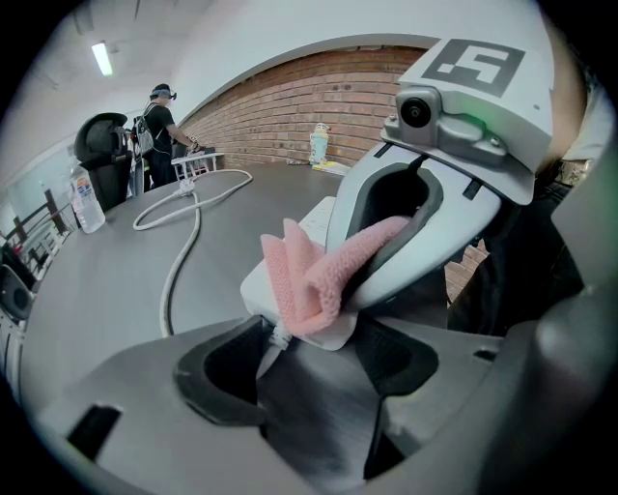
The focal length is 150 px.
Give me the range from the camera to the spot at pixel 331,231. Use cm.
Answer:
11.1
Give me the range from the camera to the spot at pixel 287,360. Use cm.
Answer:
8.8
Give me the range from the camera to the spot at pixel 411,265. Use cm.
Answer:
7.6
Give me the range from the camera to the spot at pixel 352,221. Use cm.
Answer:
10.5
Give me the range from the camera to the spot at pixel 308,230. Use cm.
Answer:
16.3
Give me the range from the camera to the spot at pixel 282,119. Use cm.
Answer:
82.9
